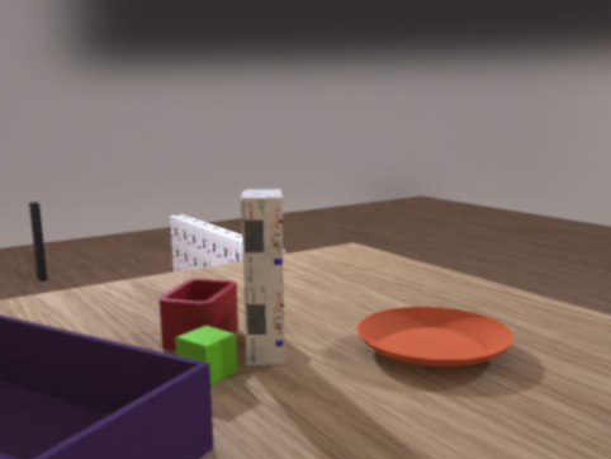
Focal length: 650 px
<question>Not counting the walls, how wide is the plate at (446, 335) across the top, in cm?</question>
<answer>14</answer>
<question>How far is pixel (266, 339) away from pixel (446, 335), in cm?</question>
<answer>18</answer>
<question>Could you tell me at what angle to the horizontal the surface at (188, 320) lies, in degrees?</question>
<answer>90</answer>
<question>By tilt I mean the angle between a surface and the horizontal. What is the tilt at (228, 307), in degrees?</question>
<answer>90</answer>
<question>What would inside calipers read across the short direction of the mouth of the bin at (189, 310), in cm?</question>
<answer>4</answer>
